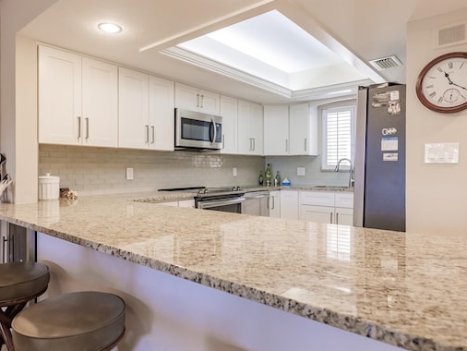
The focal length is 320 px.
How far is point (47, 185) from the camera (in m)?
2.539
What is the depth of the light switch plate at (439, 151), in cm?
200.0
